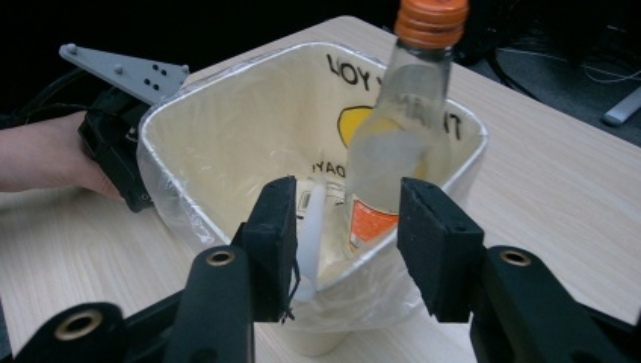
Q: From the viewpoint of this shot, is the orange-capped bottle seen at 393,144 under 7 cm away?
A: No.
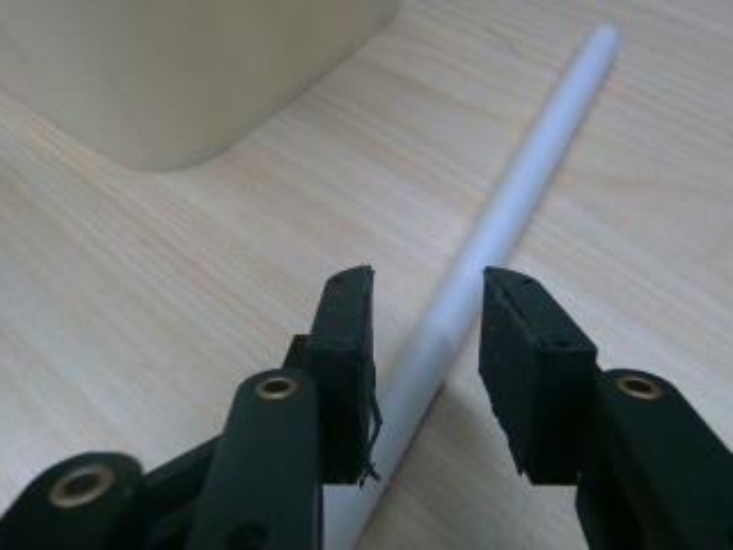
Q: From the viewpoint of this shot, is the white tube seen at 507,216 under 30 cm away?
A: Yes.
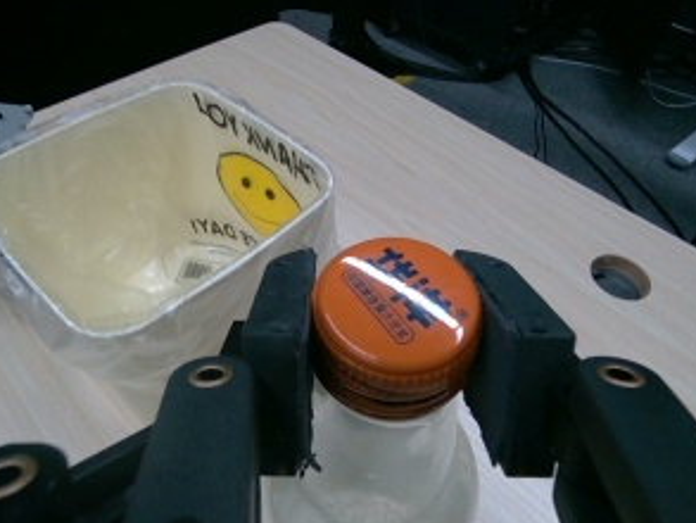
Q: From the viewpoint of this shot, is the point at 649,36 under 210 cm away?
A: Yes.
